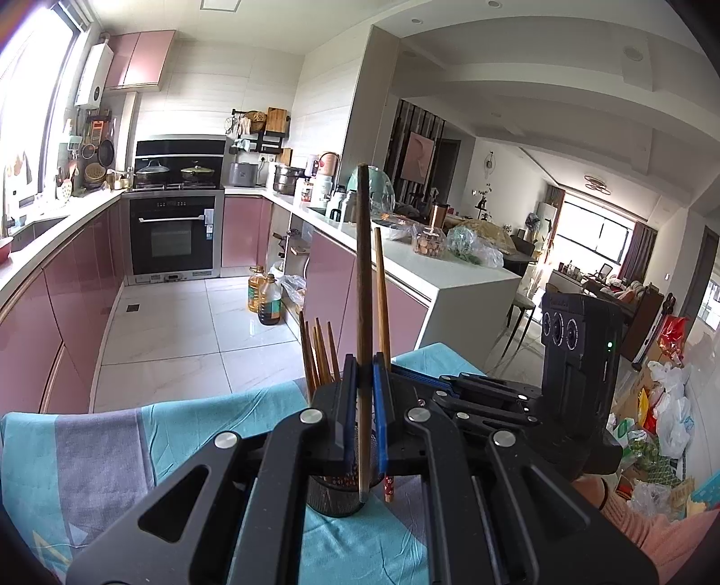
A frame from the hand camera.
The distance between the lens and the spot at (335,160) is 1.7 m.
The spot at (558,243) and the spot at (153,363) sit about 6.6 m from each other.
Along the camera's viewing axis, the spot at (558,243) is 4.8 m out.
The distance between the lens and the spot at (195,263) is 2.1 m.
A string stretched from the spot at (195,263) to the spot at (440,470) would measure 2.5 m.
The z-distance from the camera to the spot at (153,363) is 1.2 m.
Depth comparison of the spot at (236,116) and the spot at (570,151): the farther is the spot at (570,151).
